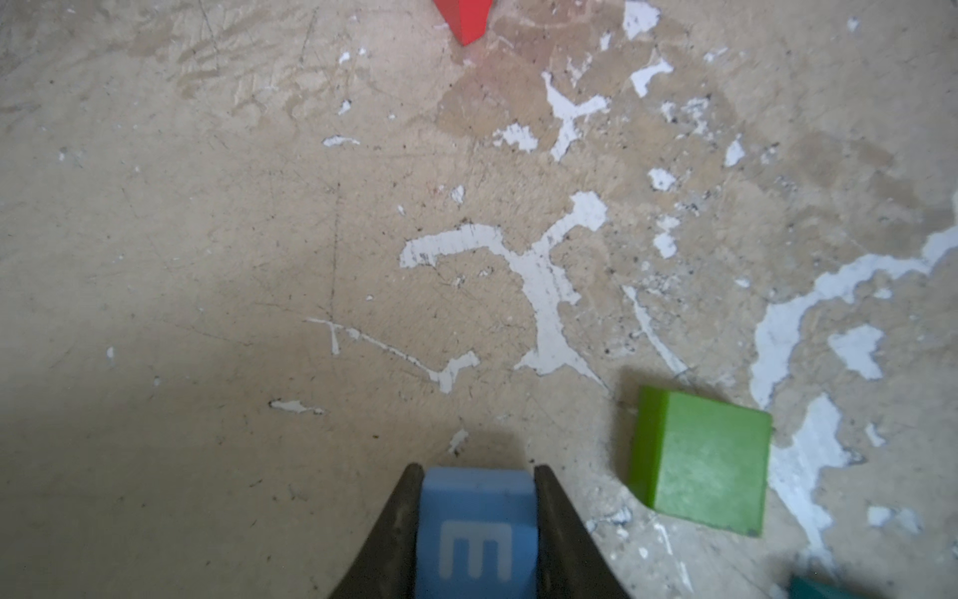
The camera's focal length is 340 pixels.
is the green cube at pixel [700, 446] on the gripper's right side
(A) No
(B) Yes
(B) Yes
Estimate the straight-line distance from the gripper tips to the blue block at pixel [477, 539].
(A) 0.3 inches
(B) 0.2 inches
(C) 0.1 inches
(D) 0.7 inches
(D) 0.7 inches
